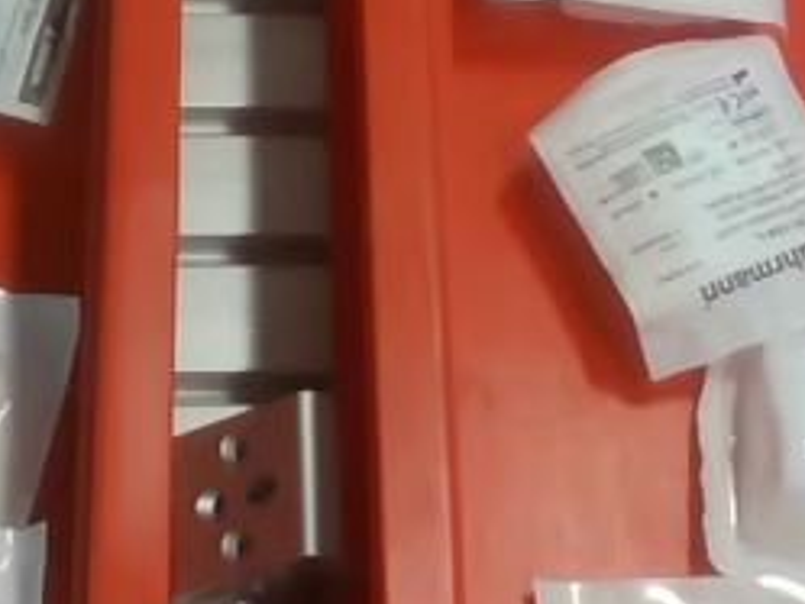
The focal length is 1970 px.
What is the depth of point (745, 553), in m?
0.480
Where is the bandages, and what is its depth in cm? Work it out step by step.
Location: (719, 201)
Endpoints: (645, 54), (791, 332)
Span in pixels = √((791 − 645)² + (332 − 54)²) = 314 px
Actual span ≈ 8.2 cm
Distance = focal length × actual span / span in pixels = 1970 × 8.2 / 314 = 51.4 cm
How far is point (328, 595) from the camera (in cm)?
45.9
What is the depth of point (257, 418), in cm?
46.1
